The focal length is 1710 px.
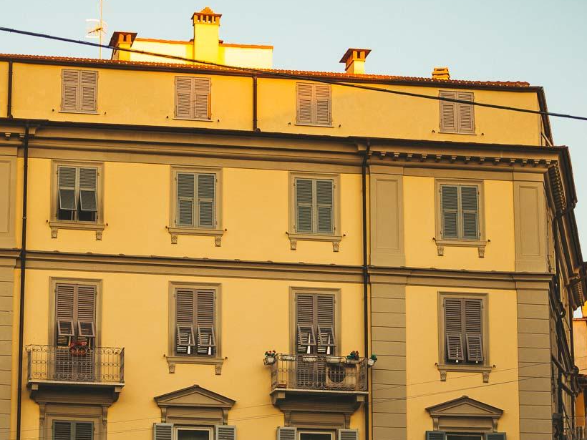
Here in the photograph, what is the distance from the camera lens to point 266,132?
48.4 m

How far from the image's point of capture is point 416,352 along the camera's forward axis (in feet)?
157

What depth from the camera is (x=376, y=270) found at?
48.0 meters

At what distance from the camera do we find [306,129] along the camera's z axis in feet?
161

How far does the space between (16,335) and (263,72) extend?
33.5ft

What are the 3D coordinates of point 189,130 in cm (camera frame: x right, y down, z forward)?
(-291, -250, 4777)

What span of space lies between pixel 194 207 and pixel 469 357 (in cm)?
876

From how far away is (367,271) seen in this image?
4797cm

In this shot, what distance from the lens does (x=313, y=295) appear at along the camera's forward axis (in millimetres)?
47819

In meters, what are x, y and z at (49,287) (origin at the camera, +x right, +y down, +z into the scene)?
(-6.65, 1.85, 46.39)

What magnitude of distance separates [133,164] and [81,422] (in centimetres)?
738

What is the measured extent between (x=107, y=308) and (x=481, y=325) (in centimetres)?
1057

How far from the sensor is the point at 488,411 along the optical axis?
156 feet

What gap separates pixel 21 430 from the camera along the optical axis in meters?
45.2

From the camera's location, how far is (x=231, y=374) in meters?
46.9

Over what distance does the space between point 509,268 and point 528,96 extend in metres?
5.38

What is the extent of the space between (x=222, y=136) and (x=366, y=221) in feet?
15.4

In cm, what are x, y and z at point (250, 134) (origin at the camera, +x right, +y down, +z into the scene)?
(-122, -240, 4822)
